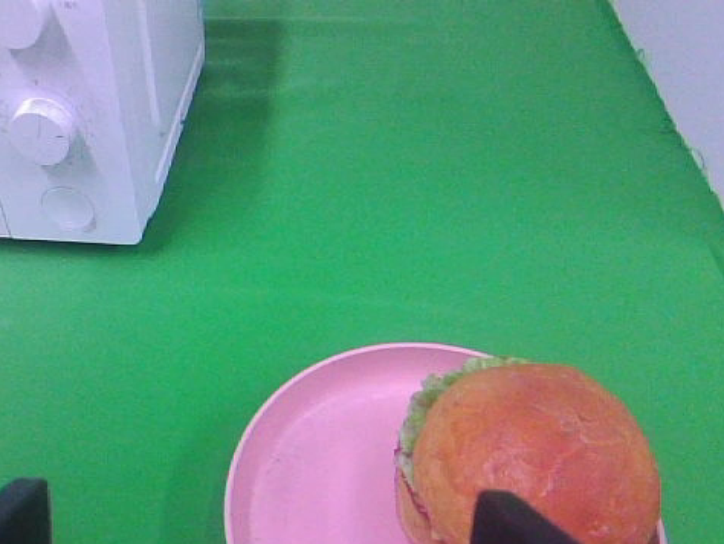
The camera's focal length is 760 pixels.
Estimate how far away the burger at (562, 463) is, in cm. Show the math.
Real size: about 10.8 cm
Edge pixels: (397, 476), (654, 457)
Size in pixels = sqrt((654 - 397)^2 + (476 - 457)^2) = 258 px
Depth = focal length * real size / size in pixels = 760 * 10.8 / 258 = 31.8 cm
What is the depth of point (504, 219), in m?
0.571
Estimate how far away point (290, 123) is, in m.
0.667
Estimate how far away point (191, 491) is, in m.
0.411
